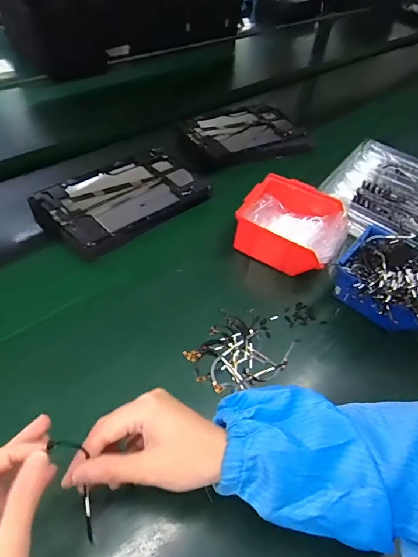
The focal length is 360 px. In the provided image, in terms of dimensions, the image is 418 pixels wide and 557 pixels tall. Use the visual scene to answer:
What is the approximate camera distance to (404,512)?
28.1cm

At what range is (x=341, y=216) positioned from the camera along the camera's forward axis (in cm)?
49.5

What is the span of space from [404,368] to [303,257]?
17.7 centimetres

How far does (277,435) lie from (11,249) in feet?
1.472

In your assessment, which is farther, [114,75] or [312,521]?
[114,75]

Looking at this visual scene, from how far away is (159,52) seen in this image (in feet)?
3.290

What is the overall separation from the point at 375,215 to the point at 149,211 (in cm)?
33.6

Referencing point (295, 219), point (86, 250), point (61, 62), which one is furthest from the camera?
point (61, 62)

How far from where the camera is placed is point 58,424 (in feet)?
1.255

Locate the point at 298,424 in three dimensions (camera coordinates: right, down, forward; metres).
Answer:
(0.070, 0.115, 0.285)

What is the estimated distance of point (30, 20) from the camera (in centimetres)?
74.7

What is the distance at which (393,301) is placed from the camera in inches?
15.82

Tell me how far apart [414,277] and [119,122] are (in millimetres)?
898

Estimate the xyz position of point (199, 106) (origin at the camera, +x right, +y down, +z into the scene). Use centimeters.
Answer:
(-3.1, -55.4, 116.2)

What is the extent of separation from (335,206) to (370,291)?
16.0 cm

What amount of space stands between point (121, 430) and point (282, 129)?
65.6 centimetres

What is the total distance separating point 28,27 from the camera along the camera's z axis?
77.2cm

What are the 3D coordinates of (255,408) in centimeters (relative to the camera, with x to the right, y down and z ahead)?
(3.7, 10.3, 28.6)

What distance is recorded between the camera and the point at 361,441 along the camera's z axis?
0.942 feet

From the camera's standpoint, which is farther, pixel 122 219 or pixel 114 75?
pixel 114 75

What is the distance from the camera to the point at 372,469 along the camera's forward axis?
0.913ft

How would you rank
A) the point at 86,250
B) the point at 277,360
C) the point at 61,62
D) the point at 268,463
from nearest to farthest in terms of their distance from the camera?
the point at 268,463
the point at 277,360
the point at 86,250
the point at 61,62

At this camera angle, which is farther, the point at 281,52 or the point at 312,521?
the point at 281,52
